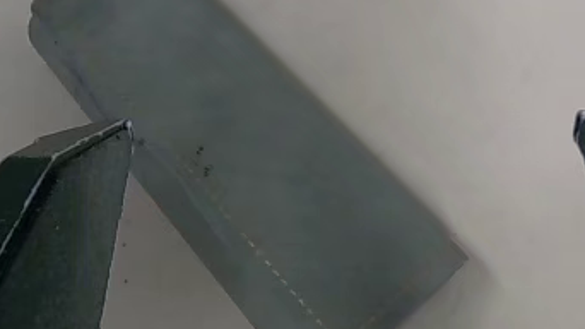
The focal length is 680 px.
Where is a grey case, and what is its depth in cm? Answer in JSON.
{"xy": [313, 239], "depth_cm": 17.9}
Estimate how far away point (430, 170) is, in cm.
21.4
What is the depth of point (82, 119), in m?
0.220
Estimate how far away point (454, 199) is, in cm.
20.9
